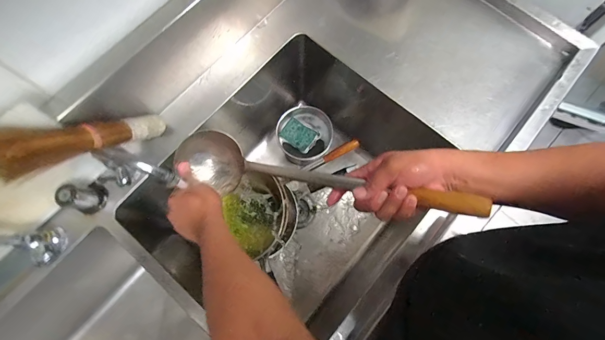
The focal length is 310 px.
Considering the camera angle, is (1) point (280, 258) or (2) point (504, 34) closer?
(2) point (504, 34)

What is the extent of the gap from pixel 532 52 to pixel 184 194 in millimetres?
849

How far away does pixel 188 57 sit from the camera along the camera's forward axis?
2.322 feet

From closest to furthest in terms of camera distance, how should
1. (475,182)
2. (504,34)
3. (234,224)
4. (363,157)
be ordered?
(475,182)
(504,34)
(234,224)
(363,157)

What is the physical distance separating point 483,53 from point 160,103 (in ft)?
2.479

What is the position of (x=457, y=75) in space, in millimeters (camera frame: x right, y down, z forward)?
(366, -224, 743)

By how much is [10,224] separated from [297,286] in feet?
2.283

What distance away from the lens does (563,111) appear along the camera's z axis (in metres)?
1.031

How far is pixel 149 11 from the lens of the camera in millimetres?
597

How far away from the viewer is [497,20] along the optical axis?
0.804 m

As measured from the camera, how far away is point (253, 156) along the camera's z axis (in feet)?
3.856

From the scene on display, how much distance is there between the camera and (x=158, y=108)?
2.281ft

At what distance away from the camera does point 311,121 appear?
3.386ft

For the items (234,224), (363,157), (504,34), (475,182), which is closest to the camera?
(475,182)

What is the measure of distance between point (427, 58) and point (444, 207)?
1.604ft

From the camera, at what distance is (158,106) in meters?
0.695

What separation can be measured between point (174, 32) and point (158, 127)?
0.207m

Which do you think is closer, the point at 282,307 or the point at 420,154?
the point at 282,307

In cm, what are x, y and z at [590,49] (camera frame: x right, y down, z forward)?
(65.8, -27.5, 71.7)

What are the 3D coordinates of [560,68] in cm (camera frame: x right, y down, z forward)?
(60.4, -23.7, 73.5)

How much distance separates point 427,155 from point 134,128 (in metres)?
0.540

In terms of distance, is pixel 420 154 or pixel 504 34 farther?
pixel 504 34

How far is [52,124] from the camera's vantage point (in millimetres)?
501
